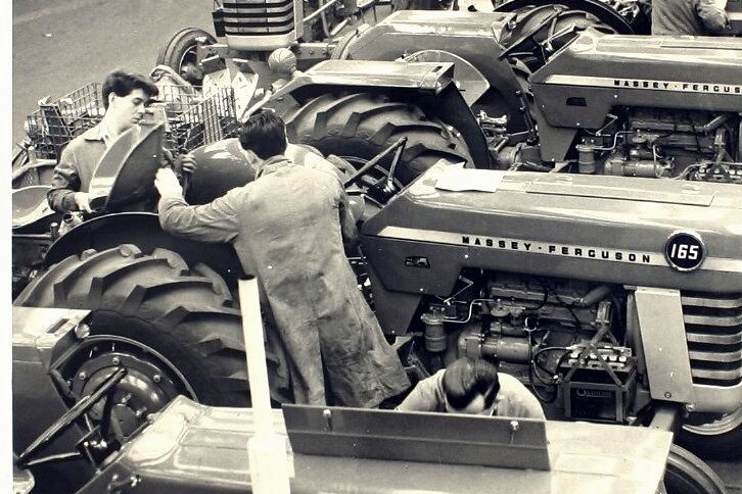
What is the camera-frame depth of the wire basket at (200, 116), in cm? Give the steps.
Edges: (152, 107), (235, 107)
Real size across the line of sight ≈ 33.7 cm
Apparent size = 235 − 152 = 83 px
Focal length ≈ 1420 px
Depth = focal length × real size ÷ apparent size = 1420 × 33.7 ÷ 83 = 576.6 cm
